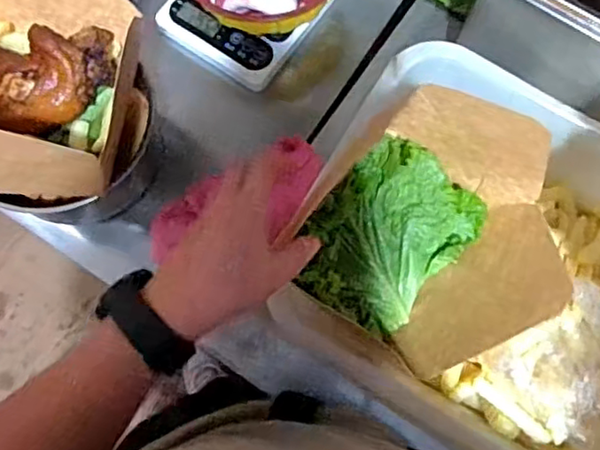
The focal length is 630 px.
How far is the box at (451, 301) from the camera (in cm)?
48.5
